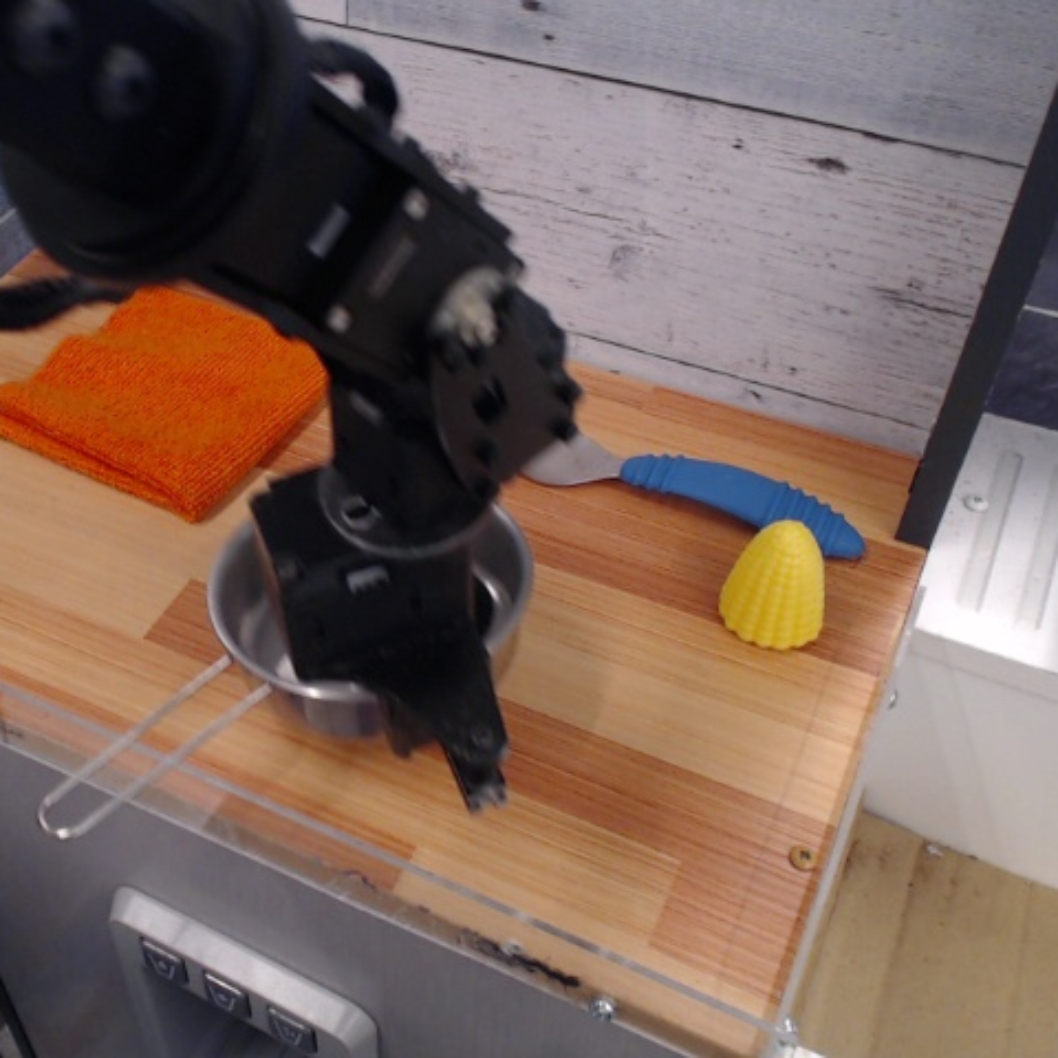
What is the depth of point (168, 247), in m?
0.177
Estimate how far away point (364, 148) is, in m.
0.207
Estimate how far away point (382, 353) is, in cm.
23.1
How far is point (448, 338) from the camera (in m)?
0.240
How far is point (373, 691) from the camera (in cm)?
39.0
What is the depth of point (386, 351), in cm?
23.1
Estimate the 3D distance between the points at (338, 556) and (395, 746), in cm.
9.1
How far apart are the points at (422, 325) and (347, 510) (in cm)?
7.7
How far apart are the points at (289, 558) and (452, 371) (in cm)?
7.1
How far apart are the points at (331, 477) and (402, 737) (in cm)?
8.6
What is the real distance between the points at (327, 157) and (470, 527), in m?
0.115
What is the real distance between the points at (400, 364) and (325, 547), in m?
0.072
